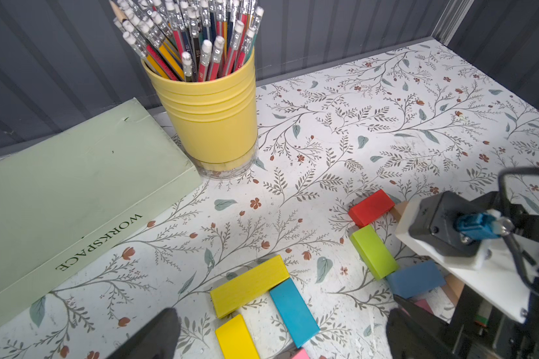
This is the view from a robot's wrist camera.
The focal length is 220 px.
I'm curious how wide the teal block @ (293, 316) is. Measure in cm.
3.0 cm
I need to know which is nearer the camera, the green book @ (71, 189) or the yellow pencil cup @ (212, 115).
the yellow pencil cup
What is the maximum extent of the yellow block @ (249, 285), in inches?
3.5 in
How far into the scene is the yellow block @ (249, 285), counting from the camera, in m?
0.252 m
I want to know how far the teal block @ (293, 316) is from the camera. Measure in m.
0.238 m
